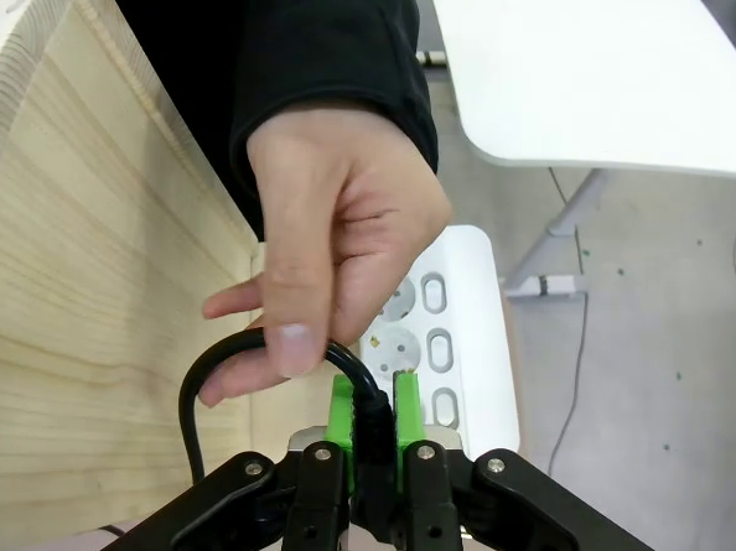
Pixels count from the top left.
the white power strip at (450, 347) camera depth:
303 mm
closest to lens, the surface at (61, 531) or the surface at (556, 74):
the surface at (61, 531)
the white power strip at (450, 347) to the surface at (726, 170) dist:
512 mm
straight-line distance the surface at (129, 167) to the surface at (556, 74):
537 mm
nearer to lens (the surface at (677, 289) / the surface at (726, 170)):
the surface at (726, 170)
the surface at (455, 391) observed depth:
293 mm
d(the surface at (509, 42), the surface at (677, 289)):
1263 mm
depth to the surface at (129, 167):
177 mm
